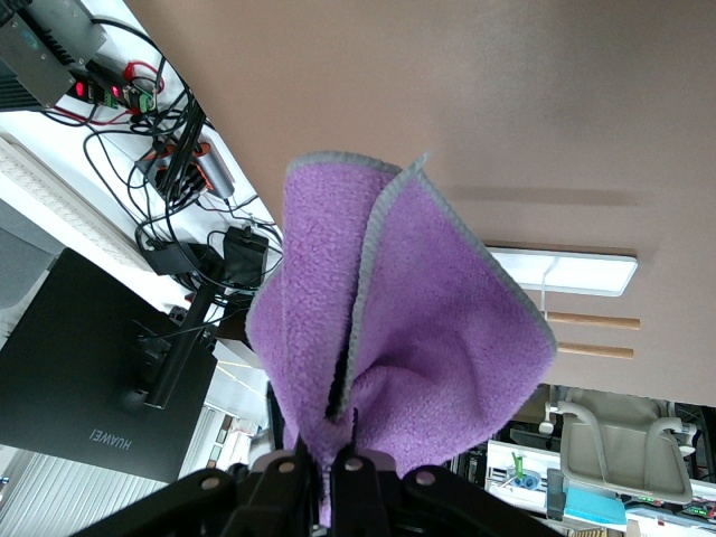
Say the depth of point x=223, y=114. [cm] Format: JSON
Answer:
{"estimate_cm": 56.2}
Does point x=500, y=49 or point x=215, y=64 sit farther from the camera? Format: JSON
Answer:
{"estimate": "point x=215, y=64"}
Which is nearest the camera out of point x=610, y=82 and point x=145, y=62? Format: JSON
Answer:
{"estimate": "point x=610, y=82"}
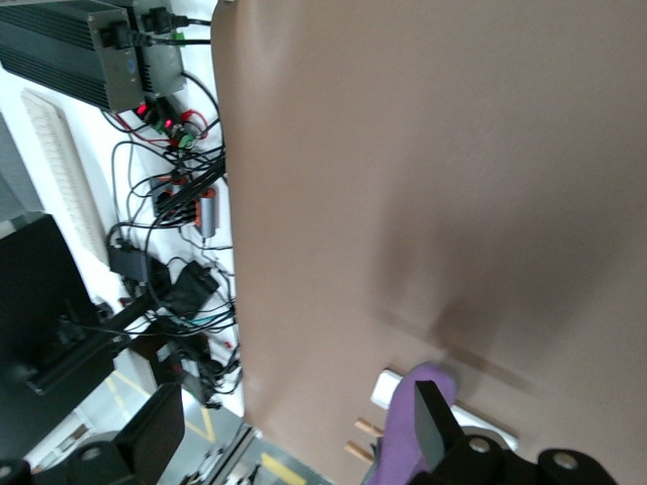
Say the depth of point x=464, y=268. [cm] Format: JSON
Answer:
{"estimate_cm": 49.5}
Does point x=450, y=233 or point x=61, y=99 sit farther from the camera? Format: JSON
Answer:
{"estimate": "point x=61, y=99"}
Which is nearest the camera out of point x=84, y=293 and point x=524, y=370? Format: JSON
Answer:
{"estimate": "point x=524, y=370"}
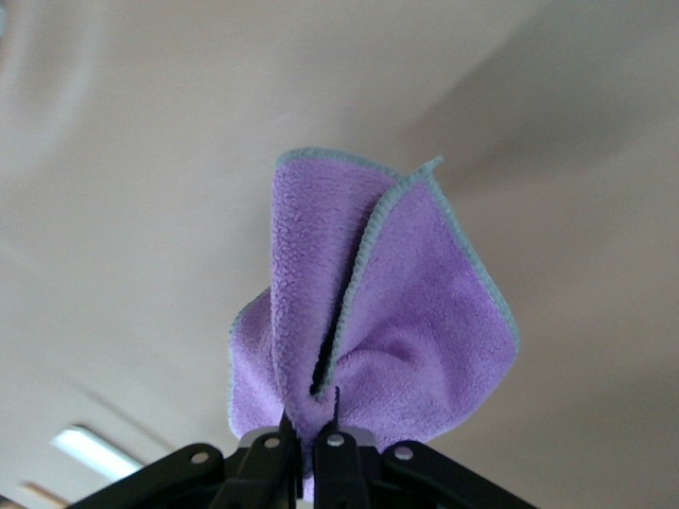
Say the depth of point x=121, y=81. [cm] Format: JSON
Answer:
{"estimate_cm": 33.4}
Does point x=53, y=441 or point x=419, y=99 sit farther from the camera? Format: JSON
Answer:
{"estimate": "point x=53, y=441"}
Which is nearest the camera out of point x=35, y=213 and point x=75, y=337? Format: JSON
Answer:
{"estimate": "point x=35, y=213"}
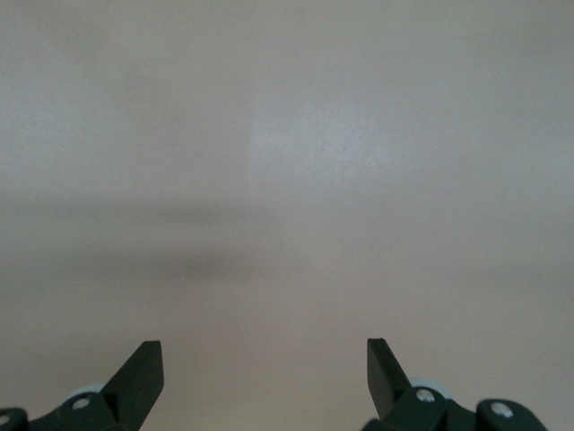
Say the depth of point x=483, y=395. [cm] Format: JSON
Answer:
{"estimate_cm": 64.6}
Does point x=77, y=413 or point x=219, y=94 sit farther from the camera? Format: JSON
Answer:
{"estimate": "point x=219, y=94"}
Which is nearest the camera out of point x=454, y=406 and point x=284, y=353? Format: JSON
Answer:
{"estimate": "point x=454, y=406"}
